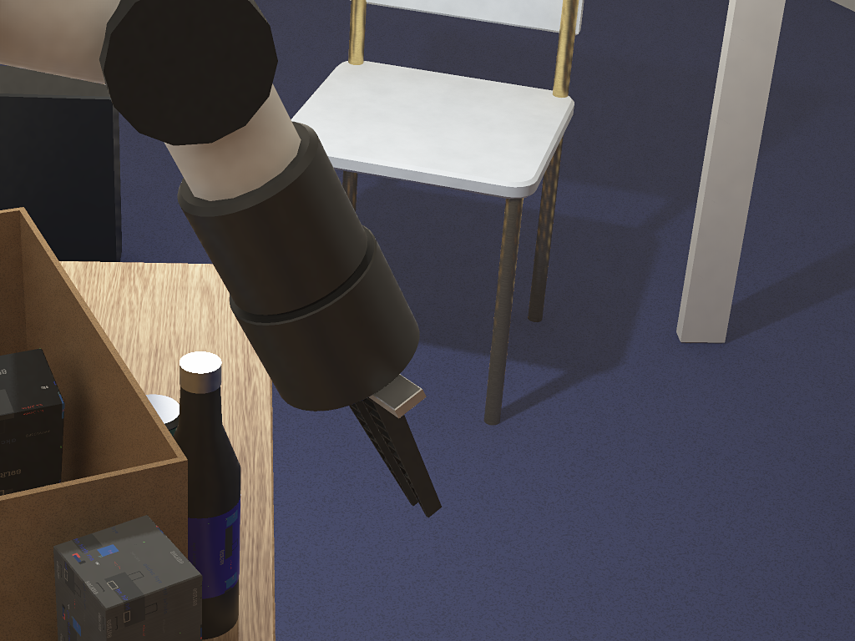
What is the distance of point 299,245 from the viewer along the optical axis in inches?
29.98

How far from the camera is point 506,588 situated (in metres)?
2.57

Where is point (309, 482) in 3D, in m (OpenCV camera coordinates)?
(-0.191, 0.261, 2.769)

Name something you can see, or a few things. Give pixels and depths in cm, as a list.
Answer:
- bottle [210,491]: 125.0 cm

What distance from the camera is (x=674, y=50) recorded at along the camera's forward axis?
4.61m

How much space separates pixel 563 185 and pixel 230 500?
2.62 m

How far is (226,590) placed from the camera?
1305 mm

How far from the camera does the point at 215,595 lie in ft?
4.26

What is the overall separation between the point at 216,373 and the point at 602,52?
136.97 inches

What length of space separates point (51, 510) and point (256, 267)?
1.329 feet

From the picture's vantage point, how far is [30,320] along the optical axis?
1.47 m

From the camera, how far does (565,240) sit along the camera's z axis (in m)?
3.58

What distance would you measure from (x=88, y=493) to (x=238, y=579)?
0.24 m

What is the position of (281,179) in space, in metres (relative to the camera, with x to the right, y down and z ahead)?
(-0.064, -0.062, 0.748)

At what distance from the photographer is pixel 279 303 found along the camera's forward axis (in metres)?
0.78

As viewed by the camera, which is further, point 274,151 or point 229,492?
point 229,492

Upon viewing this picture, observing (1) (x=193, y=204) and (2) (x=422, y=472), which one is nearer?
(1) (x=193, y=204)
